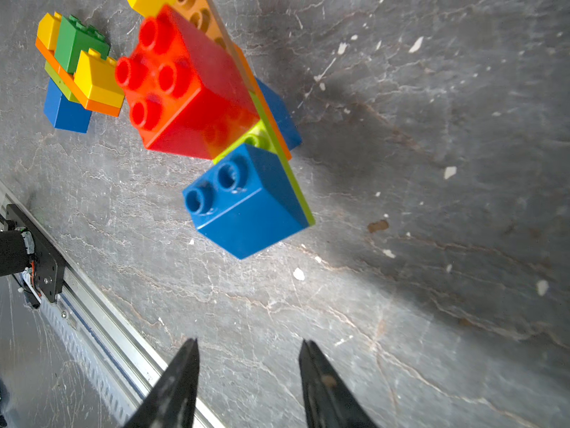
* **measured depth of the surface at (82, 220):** 27.2 cm.
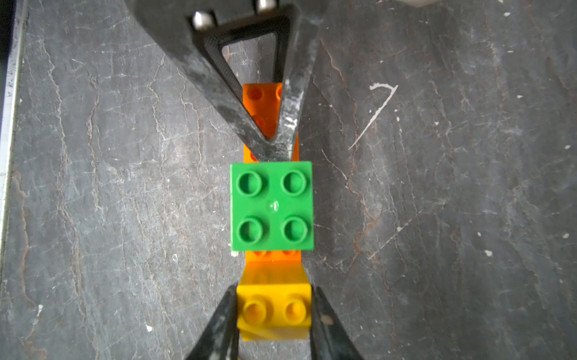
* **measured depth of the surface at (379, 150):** 17.5 cm.
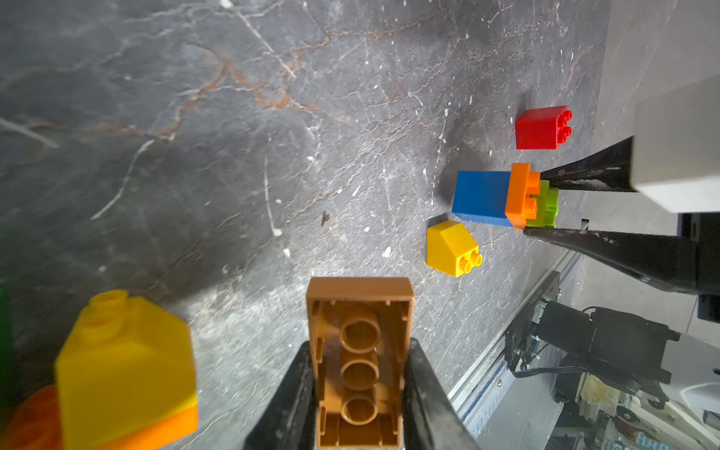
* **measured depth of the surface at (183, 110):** 9.7 cm.
